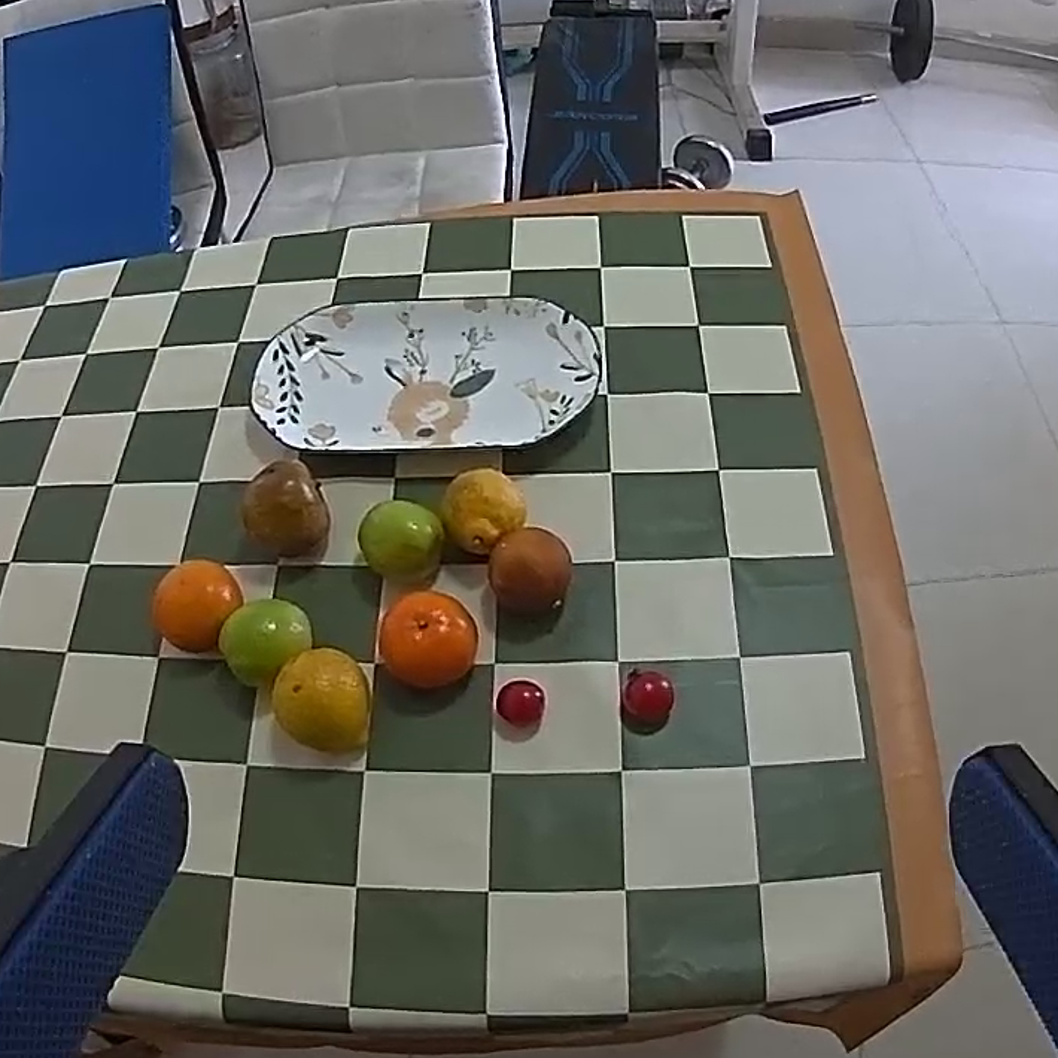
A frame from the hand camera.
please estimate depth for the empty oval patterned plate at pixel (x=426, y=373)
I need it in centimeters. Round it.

The empty oval patterned plate at pixel (x=426, y=373) sits about 73 cm away.

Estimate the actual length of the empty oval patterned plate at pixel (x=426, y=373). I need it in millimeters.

I'd put the empty oval patterned plate at pixel (x=426, y=373) at 284 mm.

